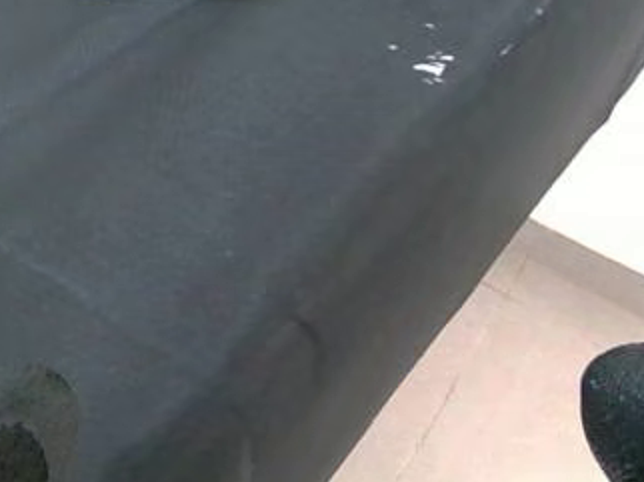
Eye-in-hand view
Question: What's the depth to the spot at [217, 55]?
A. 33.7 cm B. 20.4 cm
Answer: B

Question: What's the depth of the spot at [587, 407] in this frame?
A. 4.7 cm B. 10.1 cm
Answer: B

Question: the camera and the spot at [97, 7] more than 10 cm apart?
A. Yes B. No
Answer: A

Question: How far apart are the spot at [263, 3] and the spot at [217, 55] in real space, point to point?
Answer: 2.4 cm

